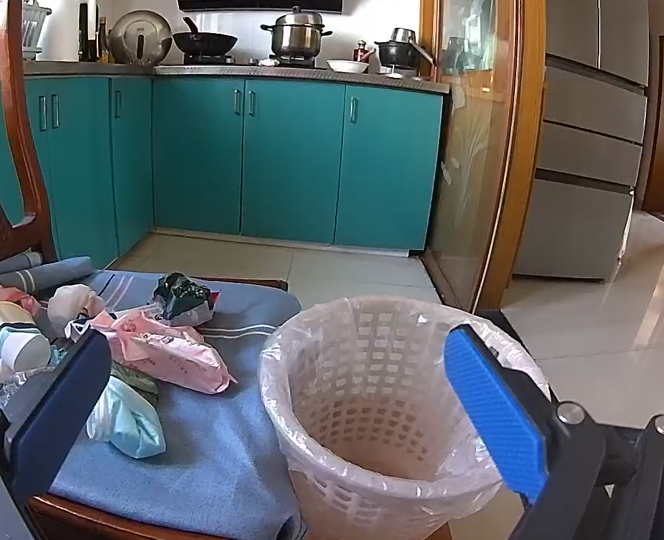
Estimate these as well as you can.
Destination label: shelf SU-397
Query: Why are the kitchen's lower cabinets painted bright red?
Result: The lower cabinets are actually teal, not red.
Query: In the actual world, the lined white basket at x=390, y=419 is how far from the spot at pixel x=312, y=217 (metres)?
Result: 1.31 m
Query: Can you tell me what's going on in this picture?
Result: A gripper's two jaws reach toward a lined white bin and a blue cloth-covered seat strewn with crumpled wrappers, with a kitchen in the background.
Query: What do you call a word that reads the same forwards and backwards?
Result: It is called a palindrome.
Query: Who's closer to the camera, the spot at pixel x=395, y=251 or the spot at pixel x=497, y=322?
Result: The spot at pixel x=497, y=322
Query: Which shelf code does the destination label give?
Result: SU-397
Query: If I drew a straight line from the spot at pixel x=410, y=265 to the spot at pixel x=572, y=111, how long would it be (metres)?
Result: 1.00 m
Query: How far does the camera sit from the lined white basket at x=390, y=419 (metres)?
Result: 0.52 m
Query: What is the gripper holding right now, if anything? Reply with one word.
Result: Nothing
